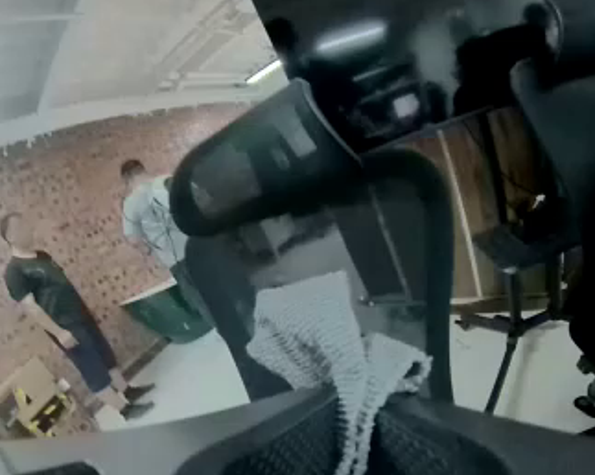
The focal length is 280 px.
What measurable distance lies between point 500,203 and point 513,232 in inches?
4.53

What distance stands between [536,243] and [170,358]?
9.295ft

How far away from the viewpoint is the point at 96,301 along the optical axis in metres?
2.36

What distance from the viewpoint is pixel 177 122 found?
127.36 inches

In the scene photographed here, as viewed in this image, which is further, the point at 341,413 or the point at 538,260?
the point at 538,260

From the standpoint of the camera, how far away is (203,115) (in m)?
3.52

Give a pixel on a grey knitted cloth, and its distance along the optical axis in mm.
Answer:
(338,374), 93 mm

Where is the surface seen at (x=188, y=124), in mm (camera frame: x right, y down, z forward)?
(-1378, -1404, 3352)

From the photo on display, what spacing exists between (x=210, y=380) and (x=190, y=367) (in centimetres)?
36.4

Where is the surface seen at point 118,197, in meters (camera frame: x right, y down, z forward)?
(-1.808, -0.405, 2.658)

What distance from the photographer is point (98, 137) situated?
2.55 meters

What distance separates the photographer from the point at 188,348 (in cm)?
244.8

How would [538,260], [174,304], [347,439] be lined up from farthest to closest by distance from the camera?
1. [174,304]
2. [538,260]
3. [347,439]

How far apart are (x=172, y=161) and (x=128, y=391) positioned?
2416 mm

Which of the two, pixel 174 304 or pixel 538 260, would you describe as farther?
pixel 174 304

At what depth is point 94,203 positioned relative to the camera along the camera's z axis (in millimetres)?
2472

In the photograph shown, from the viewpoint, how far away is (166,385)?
6.714 feet

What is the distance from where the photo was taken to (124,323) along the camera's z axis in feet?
8.19
